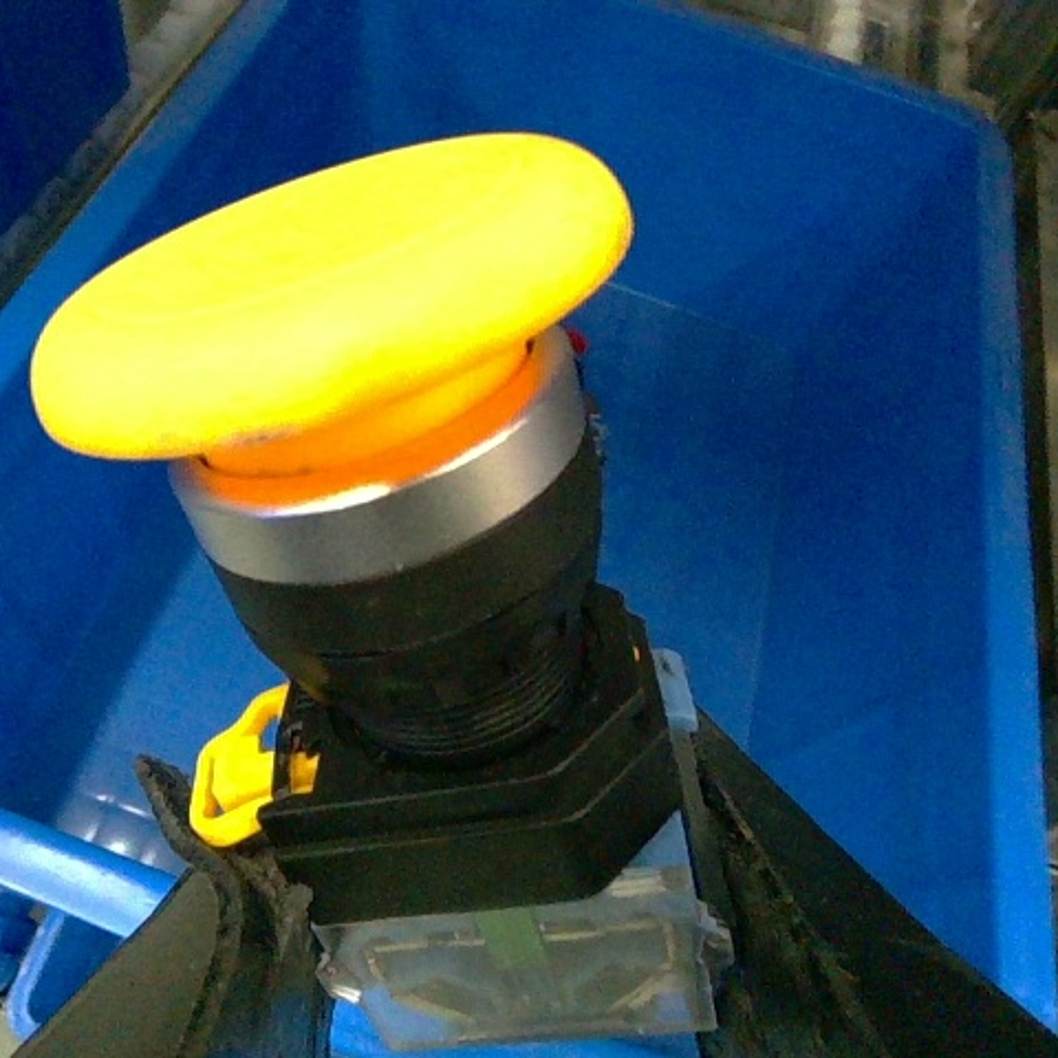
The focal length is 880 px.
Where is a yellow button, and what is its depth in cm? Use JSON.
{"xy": [349, 309], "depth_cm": 5.7}
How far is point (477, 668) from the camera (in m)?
0.07
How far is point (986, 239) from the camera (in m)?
0.38
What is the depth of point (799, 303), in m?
0.52
